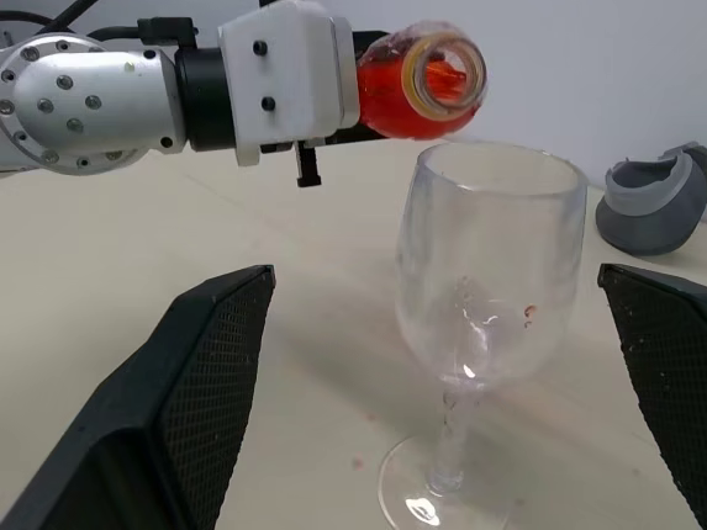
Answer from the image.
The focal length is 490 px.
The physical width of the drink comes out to 0.051m.
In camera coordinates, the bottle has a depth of 0.185m.
